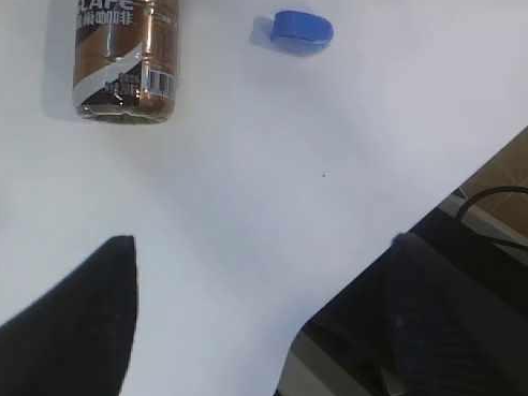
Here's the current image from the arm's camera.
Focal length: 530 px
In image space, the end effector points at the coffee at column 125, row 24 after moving up.
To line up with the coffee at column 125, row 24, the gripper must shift left.
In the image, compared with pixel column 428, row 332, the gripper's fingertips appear higher.
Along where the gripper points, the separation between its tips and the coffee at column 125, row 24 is 192 mm.
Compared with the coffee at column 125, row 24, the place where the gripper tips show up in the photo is lower.
